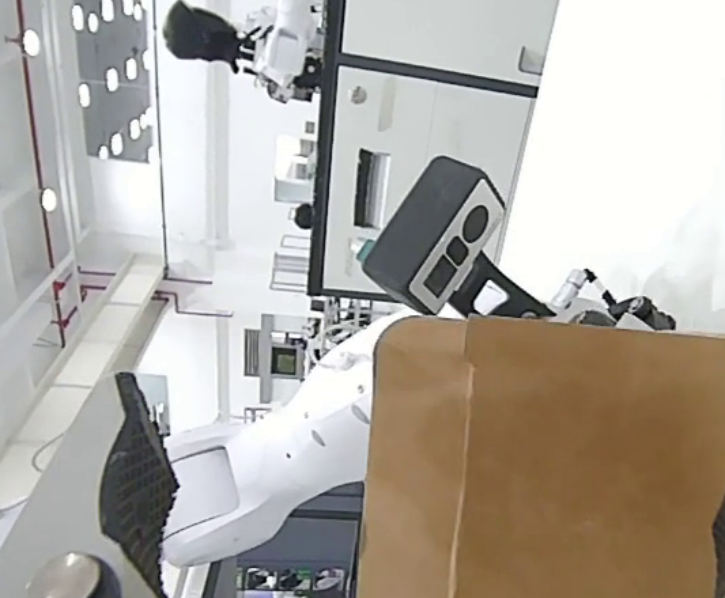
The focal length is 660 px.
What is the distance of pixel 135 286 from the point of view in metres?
6.598

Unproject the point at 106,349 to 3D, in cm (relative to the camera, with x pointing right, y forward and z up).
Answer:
(-238.4, 655.5, -50.6)

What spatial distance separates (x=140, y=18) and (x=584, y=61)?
6.473 m

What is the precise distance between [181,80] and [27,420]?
3297 mm

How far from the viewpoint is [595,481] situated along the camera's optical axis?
0.115m

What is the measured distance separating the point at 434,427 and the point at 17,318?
22.468 ft

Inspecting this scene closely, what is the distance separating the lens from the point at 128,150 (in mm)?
6539

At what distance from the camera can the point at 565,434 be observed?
0.377 ft

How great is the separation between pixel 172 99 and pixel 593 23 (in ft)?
20.186

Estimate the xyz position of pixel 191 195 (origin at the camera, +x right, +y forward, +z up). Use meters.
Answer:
(-1.592, 6.445, 0.921)

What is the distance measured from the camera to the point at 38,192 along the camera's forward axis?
21.661 feet

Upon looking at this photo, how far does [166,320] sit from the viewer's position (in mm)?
6353

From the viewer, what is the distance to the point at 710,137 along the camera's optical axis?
1.053 feet

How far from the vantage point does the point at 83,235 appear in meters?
6.802

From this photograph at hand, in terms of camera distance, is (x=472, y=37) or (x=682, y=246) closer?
(x=682, y=246)

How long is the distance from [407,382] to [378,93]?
795 millimetres

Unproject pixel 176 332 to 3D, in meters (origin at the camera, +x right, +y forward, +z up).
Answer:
(-1.714, 6.336, -0.335)

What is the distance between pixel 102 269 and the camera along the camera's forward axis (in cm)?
686.4

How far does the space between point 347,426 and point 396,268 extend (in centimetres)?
20.8
